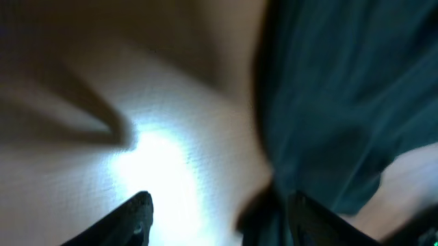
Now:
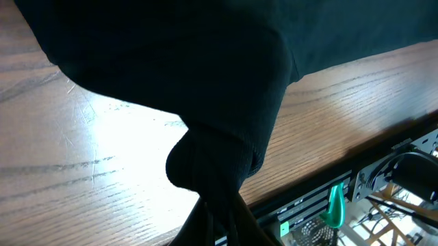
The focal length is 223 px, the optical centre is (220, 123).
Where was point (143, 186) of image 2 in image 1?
out of view
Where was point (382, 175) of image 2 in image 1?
out of view
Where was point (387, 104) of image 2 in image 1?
[412, 202]
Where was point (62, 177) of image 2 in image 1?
out of view
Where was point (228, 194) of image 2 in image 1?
on the gripper
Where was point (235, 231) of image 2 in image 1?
on the gripper
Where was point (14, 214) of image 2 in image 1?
out of view
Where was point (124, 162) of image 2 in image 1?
out of view
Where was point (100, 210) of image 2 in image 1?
out of view
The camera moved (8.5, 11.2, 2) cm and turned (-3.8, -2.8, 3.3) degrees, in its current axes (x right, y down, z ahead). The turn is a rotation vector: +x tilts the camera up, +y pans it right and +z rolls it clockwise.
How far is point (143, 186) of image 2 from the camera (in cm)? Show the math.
Match in image 1: out of view, so can't triangulate
Estimated depth ≈ 20.1 cm
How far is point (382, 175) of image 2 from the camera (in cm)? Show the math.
Match in image 1: out of view, so can't triangulate
Estimated depth ≈ 33.9 cm
